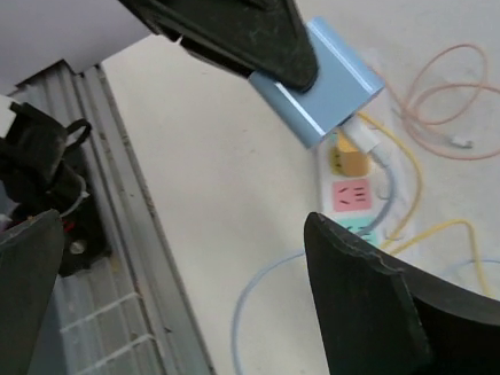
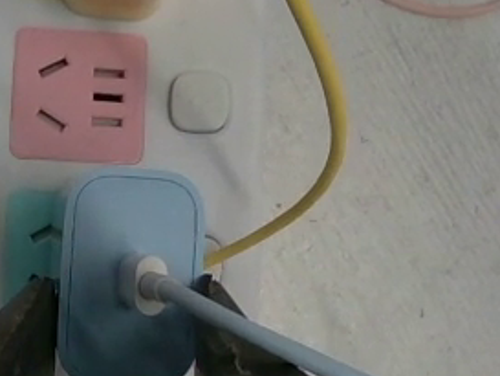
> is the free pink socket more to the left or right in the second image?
left
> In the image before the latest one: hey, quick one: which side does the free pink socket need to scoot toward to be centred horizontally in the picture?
left
